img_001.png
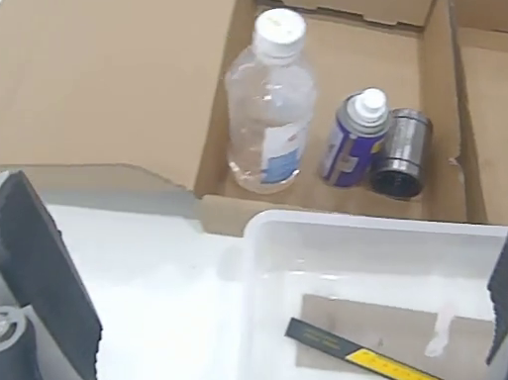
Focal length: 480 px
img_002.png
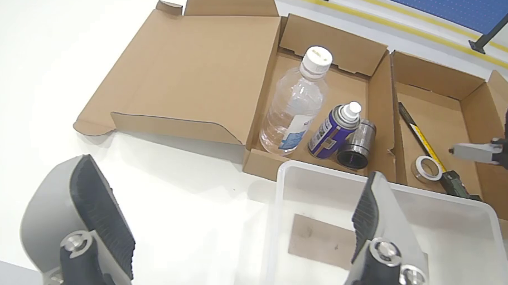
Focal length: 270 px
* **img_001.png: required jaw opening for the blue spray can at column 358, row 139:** 43 mm
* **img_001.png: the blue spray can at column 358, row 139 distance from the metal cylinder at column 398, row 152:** 61 mm
